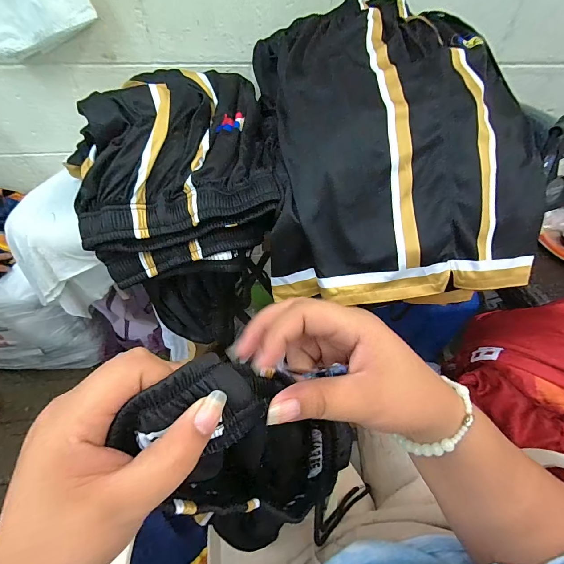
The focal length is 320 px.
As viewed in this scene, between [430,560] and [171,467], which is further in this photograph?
[430,560]

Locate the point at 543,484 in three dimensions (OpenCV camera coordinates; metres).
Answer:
(0.189, 0.146, 0.231)

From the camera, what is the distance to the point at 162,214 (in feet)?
1.34

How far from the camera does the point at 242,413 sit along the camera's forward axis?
176 mm

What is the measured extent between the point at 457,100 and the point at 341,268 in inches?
9.55

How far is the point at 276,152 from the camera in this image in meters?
0.43

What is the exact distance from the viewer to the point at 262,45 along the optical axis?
555 millimetres

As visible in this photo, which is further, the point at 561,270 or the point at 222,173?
the point at 561,270

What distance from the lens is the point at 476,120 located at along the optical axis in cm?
39.0

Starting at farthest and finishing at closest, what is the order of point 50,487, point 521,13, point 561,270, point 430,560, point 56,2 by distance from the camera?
1. point 561,270
2. point 521,13
3. point 56,2
4. point 430,560
5. point 50,487

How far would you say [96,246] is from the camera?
0.41m

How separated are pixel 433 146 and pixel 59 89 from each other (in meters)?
0.83

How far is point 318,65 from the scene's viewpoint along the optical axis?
1.421 feet

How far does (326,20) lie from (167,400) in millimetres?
607

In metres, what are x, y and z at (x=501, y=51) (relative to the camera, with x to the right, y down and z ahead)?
(0.529, -0.556, 0.781)

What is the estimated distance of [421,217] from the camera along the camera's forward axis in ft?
1.28

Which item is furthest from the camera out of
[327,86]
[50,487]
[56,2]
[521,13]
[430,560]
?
[521,13]

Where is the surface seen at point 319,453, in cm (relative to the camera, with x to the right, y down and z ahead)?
(4.6, 20.8, 39.0)

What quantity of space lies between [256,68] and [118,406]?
60.1 centimetres

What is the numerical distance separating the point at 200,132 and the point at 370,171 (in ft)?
0.76

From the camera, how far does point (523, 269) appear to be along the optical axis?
0.44 m

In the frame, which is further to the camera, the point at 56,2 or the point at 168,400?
the point at 56,2

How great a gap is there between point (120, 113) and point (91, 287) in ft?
1.30
